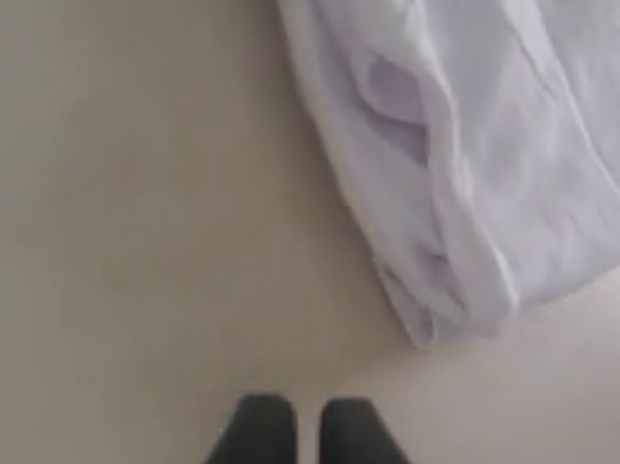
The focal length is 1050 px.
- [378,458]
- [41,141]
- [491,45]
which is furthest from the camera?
[491,45]

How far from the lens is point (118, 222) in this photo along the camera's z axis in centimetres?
28.1

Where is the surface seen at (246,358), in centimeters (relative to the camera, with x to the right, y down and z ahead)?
(-1.8, 3.5, 29.2)

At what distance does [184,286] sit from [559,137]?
15.5 centimetres

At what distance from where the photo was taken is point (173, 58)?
31.2cm

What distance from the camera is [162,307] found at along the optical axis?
0.922 feet

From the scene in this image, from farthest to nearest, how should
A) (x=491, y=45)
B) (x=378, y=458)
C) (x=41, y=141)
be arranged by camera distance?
1. (x=491, y=45)
2. (x=41, y=141)
3. (x=378, y=458)

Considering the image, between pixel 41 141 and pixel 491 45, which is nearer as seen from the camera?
pixel 41 141

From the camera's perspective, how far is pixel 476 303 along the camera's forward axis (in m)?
0.31

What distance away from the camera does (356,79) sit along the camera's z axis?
1.071 feet

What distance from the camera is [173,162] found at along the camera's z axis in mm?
299

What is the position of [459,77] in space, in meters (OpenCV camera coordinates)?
(0.050, -0.052, 0.349)

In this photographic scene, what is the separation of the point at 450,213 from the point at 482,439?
0.256 ft

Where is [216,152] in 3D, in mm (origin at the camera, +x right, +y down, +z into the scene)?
(-28, -24, 311)

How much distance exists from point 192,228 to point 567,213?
0.442 feet

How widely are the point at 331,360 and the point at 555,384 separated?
0.343 feet

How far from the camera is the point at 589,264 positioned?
13.95 inches

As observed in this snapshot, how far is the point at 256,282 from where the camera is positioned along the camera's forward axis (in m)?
0.30

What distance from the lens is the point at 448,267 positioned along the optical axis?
1.060ft

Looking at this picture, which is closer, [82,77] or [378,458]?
[378,458]

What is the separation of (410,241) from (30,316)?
119mm

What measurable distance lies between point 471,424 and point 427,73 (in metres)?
0.12
